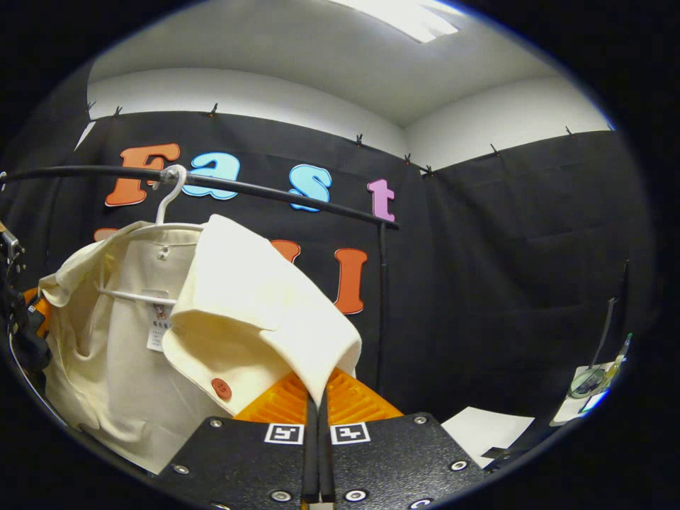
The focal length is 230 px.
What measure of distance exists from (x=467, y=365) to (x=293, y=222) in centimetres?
121.5

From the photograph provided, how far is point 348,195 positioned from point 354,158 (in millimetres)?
286

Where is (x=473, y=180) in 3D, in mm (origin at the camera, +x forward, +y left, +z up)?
(1161, -843, 517)

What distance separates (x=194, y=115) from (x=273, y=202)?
2.228 feet

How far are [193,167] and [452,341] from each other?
1.579 m

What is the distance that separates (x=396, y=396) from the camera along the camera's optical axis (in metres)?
1.002

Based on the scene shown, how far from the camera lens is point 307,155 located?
97.5 centimetres

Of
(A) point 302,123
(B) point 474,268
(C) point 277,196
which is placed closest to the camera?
(C) point 277,196

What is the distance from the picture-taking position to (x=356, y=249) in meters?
1.023

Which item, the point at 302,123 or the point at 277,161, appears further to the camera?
the point at 302,123

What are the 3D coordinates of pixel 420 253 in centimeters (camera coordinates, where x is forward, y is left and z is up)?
(122.5, -45.7, 1.3)

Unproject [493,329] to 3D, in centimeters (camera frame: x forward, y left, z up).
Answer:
(91.2, -80.8, -42.1)

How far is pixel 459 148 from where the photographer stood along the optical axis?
162.2 cm

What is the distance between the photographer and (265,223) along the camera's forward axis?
82.5cm

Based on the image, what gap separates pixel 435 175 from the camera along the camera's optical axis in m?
1.406

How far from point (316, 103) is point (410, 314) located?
2.210m

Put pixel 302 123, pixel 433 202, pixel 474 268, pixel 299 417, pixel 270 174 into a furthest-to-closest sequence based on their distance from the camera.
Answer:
pixel 302 123 → pixel 433 202 → pixel 474 268 → pixel 270 174 → pixel 299 417

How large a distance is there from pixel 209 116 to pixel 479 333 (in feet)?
6.002

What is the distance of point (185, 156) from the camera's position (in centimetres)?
68.6

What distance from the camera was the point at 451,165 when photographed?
51.46 inches

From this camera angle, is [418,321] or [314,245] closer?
[314,245]

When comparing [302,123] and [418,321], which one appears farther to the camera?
[302,123]

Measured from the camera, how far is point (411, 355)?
1.092 meters
